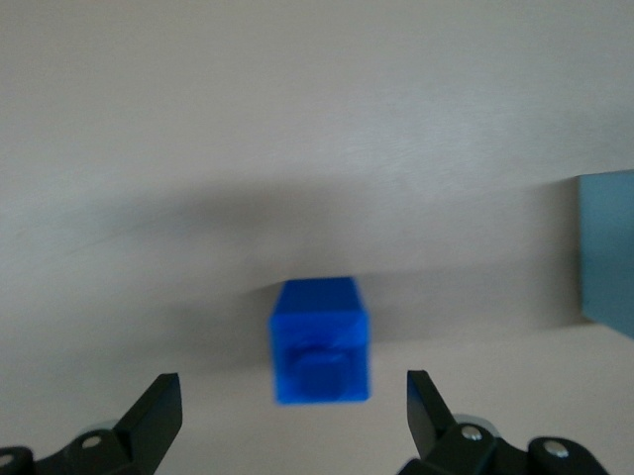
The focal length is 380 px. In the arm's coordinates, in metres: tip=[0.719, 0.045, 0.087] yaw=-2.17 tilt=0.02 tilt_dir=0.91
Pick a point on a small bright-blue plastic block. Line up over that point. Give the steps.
Small bright-blue plastic block: pixel (320, 322)
Spot straight below the gripper: (301, 347)
Gap right in the image: about 0.008 m
Gap up in the image: about 0.011 m
Image right, in the arm's axes = (cos(yaw), sin(yaw)) = (cos(-2.17), sin(-2.17)) = (-0.564, -0.826)
Image up, in the arm's axes = (-sin(yaw), cos(yaw)) = (0.826, -0.564)
Move = gap right * image right + gap up * image up = 0.008 * (-0.564, -0.826) + 0.011 * (0.826, -0.564) = (0.005, -0.013) m
New position = tip + move = (0.719, 0.045) + (0.005, -0.013) = (0.724, 0.032) m
Length of the move = sqrt(0.005^2 + (-0.013)^2) = 0.014 m
Lined up before the move (within 0.02 m)? 0.014 < 0.02, so yes
